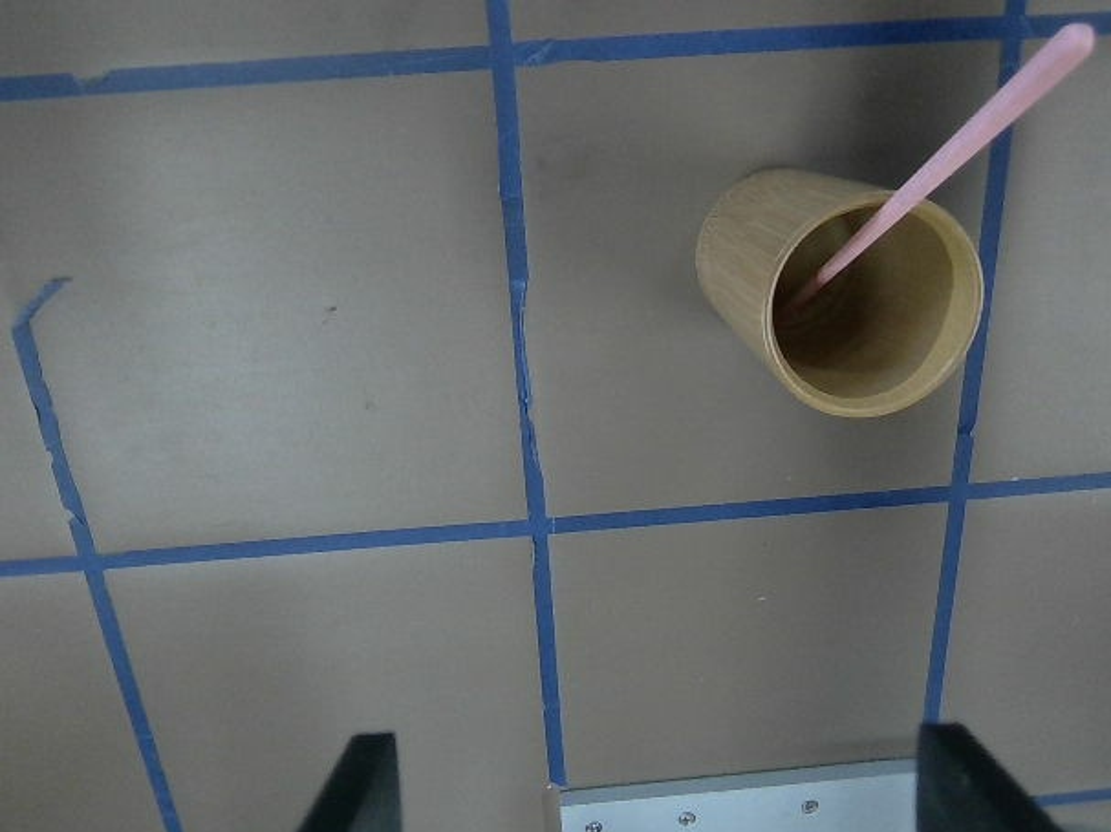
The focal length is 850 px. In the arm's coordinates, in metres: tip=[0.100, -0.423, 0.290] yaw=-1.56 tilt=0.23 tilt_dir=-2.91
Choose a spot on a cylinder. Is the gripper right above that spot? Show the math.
Cylinder: pixel (842, 295)
Spot straight below the gripper: (584, 374)
Offset right in the image: about 0.125 m
Offset up in the image: about 0.043 m
Image right, in the arm's axes = (cos(yaw), sin(yaw)) = (cos(-1.56), sin(-1.56)) = (0.011, -1.000)
Image up, in the arm's axes = (-sin(yaw), cos(yaw)) = (1.000, 0.011)
Move = offset right * image right + offset up * image up = 0.125 * (0.011, -1.000) + 0.043 * (1.000, 0.011) = (0.044, -0.125) m
Target = tip + move = (0.100, -0.423) + (0.044, -0.125) = (0.144, -0.548) m
Length of the move = sqrt(0.044^2 + (-0.125)^2) = 0.133 m
Lined up (within 0.02 m)? 0.133 >= 0.02, so no
